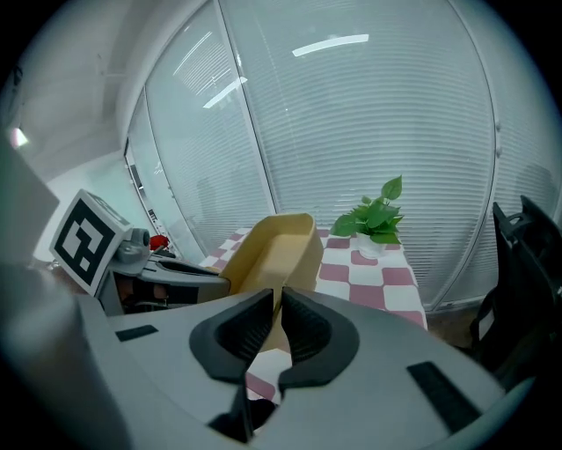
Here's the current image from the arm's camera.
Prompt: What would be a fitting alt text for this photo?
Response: A wrist-camera view of a robot gripper facing a checkered table by a glass partition.

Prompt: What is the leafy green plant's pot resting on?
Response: The plant's pot is resting on the table with the checkered cloth.

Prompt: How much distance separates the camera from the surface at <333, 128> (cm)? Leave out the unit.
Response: 40.6

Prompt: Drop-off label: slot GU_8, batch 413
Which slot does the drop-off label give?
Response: The drop-off label gives slot GU_8.

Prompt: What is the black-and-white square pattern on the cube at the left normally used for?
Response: It is normally used as a marker that a camera can detect to track position and orientation.

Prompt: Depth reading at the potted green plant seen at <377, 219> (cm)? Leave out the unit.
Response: 24.7

